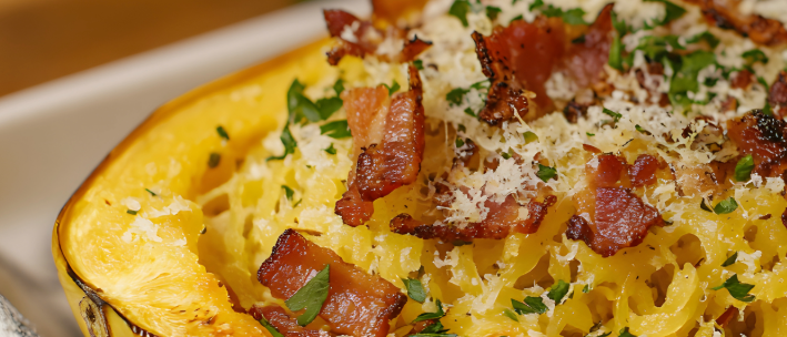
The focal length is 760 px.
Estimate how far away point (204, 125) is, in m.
0.17
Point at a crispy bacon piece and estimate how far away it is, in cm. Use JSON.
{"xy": [484, 228], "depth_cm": 14.0}
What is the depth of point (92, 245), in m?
0.15
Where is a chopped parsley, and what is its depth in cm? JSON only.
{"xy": [310, 297], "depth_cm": 14.0}
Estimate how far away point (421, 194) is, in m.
0.15
